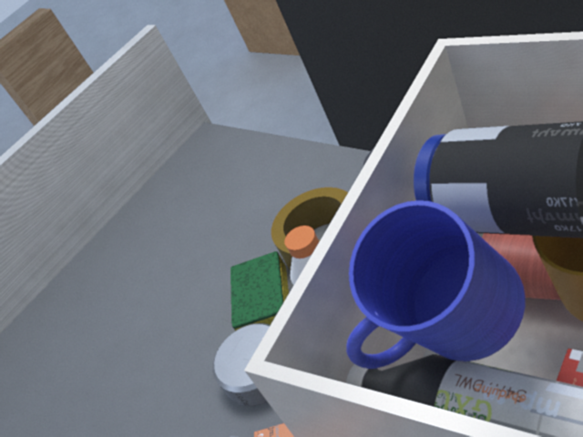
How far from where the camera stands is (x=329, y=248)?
1.767 ft

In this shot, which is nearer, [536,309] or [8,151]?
[536,309]

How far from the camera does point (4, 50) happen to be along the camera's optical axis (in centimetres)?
309.7

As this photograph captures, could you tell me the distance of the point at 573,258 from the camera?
0.633 m

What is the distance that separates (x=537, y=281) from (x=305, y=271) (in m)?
0.249

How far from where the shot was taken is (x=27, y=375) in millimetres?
907

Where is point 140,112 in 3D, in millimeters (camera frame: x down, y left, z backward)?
(-162, 231, -1087)

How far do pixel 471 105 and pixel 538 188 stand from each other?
0.765 ft

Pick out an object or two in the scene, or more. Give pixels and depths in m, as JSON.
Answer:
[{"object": "mug", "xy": [424, 280], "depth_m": 0.541}, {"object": "jar", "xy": [507, 177], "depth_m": 0.509}]

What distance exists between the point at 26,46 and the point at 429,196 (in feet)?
9.856

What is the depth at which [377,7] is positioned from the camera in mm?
1140

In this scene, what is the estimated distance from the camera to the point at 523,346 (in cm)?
66.5

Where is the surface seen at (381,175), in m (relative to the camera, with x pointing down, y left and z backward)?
(-0.036, -0.075, -0.593)

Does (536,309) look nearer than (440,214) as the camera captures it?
No

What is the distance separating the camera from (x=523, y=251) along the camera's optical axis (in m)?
0.660

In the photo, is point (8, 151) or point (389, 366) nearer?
point (389, 366)

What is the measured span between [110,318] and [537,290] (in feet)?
1.765

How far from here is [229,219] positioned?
97.4 centimetres
